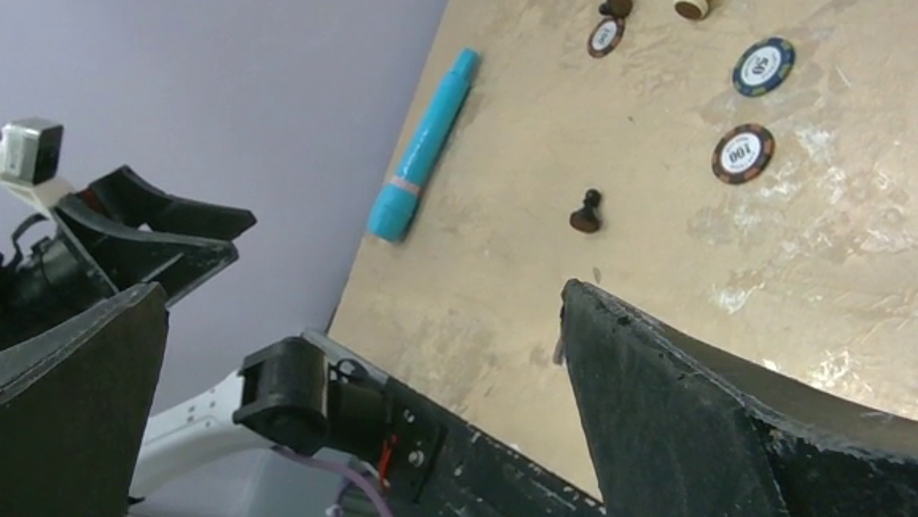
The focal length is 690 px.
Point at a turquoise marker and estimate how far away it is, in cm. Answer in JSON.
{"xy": [395, 204], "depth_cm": 77.4}
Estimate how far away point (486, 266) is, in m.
0.63
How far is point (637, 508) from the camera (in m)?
0.11
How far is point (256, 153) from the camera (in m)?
0.91
